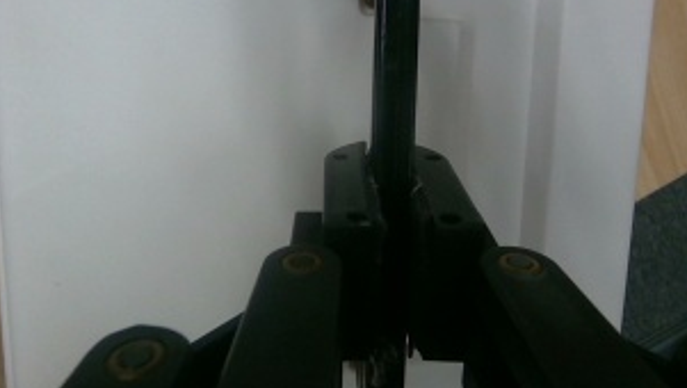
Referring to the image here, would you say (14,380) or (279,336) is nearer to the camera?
(279,336)

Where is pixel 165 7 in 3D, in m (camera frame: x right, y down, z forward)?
(-0.072, -0.075, 0.194)

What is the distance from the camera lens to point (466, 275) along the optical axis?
0.081m

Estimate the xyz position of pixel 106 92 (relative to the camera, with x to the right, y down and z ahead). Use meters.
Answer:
(-0.097, -0.041, 0.197)

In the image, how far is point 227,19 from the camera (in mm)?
198

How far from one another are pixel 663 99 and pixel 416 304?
25.1 centimetres

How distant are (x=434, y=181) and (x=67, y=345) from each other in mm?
193

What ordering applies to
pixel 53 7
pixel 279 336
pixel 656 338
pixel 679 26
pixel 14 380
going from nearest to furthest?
pixel 279 336 < pixel 53 7 < pixel 14 380 < pixel 679 26 < pixel 656 338

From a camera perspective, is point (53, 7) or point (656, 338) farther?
point (656, 338)

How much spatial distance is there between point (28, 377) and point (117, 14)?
0.522 feet

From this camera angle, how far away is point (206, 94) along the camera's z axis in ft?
0.667

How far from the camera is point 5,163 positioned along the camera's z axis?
195 mm

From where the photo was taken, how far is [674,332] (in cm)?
107.8

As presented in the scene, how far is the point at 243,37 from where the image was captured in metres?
0.201

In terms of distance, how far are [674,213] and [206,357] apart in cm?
117.8

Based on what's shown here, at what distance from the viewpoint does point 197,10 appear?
19.6 cm

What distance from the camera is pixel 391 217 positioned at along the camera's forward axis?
94 millimetres

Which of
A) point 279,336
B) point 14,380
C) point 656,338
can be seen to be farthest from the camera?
point 656,338

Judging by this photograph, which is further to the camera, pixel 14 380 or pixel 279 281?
pixel 14 380

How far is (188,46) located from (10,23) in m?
0.069

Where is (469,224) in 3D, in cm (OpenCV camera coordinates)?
(2.0, 0.5, 8.1)

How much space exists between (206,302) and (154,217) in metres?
0.044

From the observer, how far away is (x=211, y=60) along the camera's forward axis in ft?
0.659
